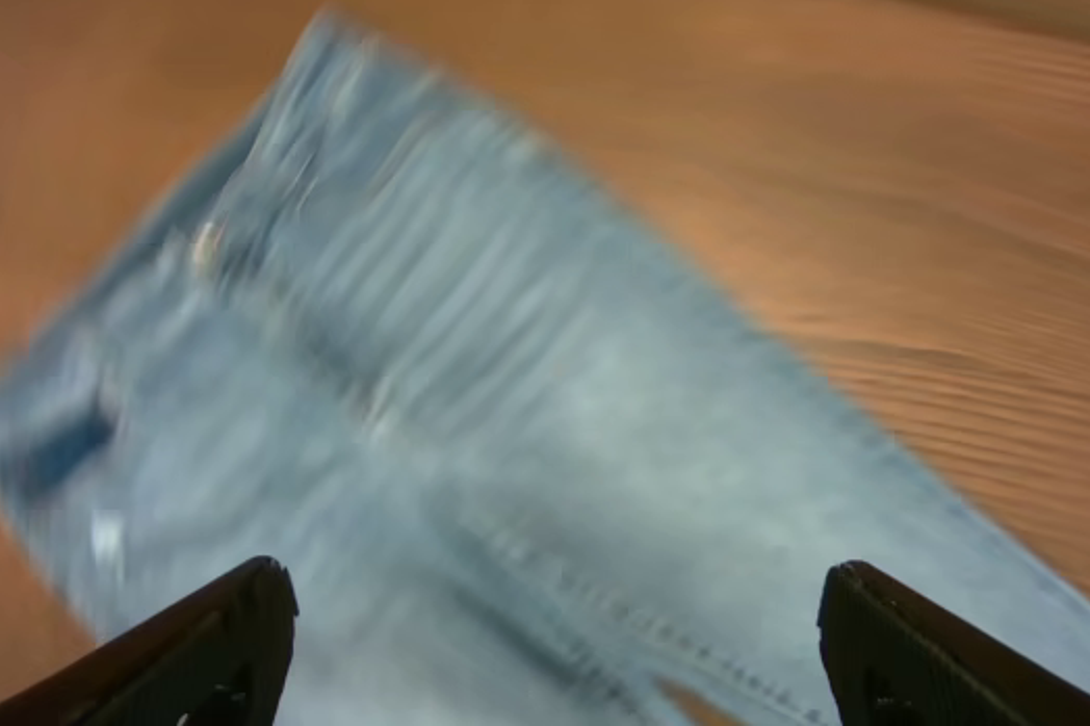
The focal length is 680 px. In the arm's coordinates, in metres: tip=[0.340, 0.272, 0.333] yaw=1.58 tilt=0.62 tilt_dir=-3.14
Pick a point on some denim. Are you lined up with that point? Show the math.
Denim: pixel (398, 379)
Where the gripper would land if lowered vertically: (557, 504)
Offset right in the picture: about -0.104 m
Offset up in the picture: about 0.080 m
Picture right, in the arm's axes = (cos(yaw), sin(yaw)) = (cos(1.58), sin(1.58)) = (-0.009, 1.000)
Picture up, in the arm's axes = (-sin(yaw), cos(yaw)) = (-1.000, -0.009)
Move = offset right * picture right + offset up * picture up = -0.104 * (-0.009, 1.000) + 0.080 * (-1.000, -0.009) = (-0.079, -0.105) m
New position = tip + move = (0.340, 0.272) + (-0.079, -0.105) = (0.261, 0.167) m
Distance to move = sqrt((-0.079)^2 + (-0.105)^2) = 0.131 m
Lined up (within 0.02 m)? 0.131 >= 0.02, so no
